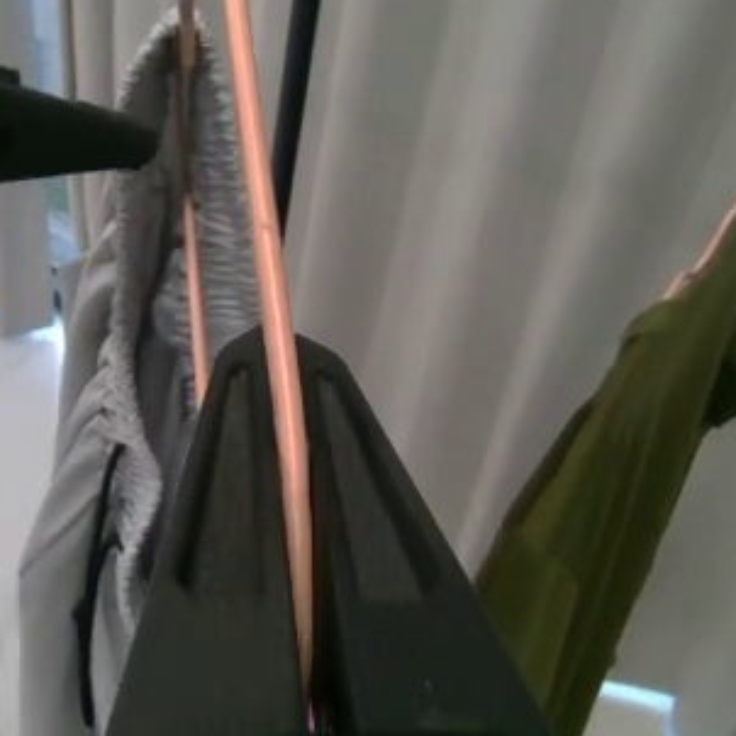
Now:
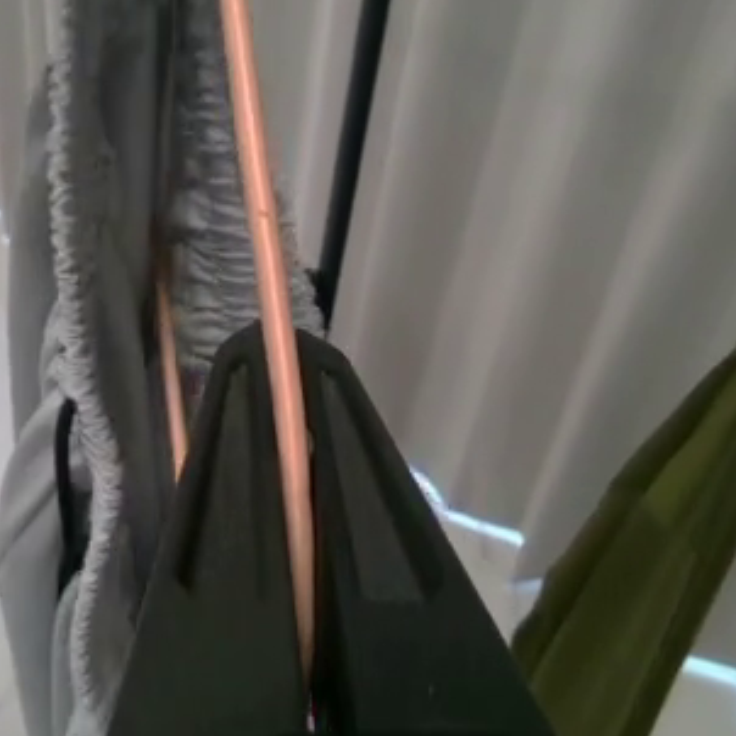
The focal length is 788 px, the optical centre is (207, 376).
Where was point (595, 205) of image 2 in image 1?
[505, 258]
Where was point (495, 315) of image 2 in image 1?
[418, 362]
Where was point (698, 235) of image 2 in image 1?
[598, 285]
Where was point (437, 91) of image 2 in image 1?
[355, 152]
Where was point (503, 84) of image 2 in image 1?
[415, 146]
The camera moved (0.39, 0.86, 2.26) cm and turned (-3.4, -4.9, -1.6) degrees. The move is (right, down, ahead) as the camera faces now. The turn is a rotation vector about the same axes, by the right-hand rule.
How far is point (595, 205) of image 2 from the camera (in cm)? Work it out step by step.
In image 1: (505, 258)
Lens distortion: small
Without the rotation = (505, 258) rotated by (3.4, 4.9, 1.6) degrees = (593, 214)
Disparity in y = 214 − 205 = 9 px, too small to triangulate
Depth by eye ≈ 109.9 cm
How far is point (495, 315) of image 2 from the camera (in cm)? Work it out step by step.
In image 1: (418, 362)
Lens distortion: small
Without the rotation = (418, 362) rotated by (3.4, 4.9, 1.6) degrees = (494, 321)
Disparity in y = 321 − 315 = 6 px, too small to triangulate
Depth by eye ≈ 129.8 cm
